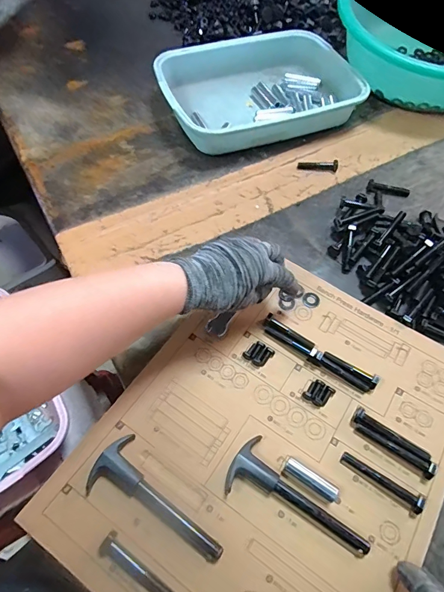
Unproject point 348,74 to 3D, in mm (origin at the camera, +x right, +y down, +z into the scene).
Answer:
(228, -400, 703)

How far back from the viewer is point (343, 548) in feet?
1.09

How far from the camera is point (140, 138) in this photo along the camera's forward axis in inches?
25.30

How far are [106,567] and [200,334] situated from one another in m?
0.22

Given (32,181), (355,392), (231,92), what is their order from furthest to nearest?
(231,92)
(32,181)
(355,392)

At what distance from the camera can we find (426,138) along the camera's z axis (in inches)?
26.22

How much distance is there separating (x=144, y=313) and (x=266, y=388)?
0.17 metres

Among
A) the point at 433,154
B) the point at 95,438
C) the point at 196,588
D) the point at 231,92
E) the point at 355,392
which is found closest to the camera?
the point at 196,588

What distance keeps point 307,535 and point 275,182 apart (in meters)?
0.46

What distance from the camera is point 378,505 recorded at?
0.35 meters

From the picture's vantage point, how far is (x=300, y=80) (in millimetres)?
734

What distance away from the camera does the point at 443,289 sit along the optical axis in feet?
1.53

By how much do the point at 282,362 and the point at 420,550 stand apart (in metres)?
0.20

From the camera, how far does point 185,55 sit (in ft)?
2.19

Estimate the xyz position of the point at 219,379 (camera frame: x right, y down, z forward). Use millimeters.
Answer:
(-2, 87, 406)

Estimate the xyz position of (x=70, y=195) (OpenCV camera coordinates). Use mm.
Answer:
(-221, -146, 566)

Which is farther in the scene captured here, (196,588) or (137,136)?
(137,136)

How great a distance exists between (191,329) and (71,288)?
0.536 feet

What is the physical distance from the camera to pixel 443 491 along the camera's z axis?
358 millimetres

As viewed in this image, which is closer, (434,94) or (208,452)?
(208,452)

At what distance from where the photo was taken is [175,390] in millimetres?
398

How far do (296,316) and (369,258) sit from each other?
5.79 inches

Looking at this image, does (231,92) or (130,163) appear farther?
(231,92)
